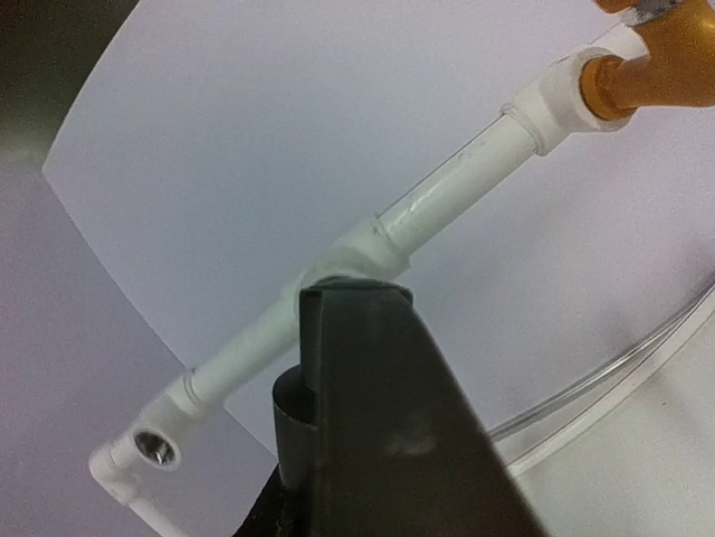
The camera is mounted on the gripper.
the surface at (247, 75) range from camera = 19.1 inches.
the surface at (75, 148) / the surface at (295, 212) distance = 18.9 inches.
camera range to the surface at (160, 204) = 22.9 inches.
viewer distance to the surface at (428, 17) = 16.1 inches.
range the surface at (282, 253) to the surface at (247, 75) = 10.4 inches.
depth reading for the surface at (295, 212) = 21.1 inches.
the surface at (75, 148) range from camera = 23.2 inches.
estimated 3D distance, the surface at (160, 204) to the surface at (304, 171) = 10.3 inches.
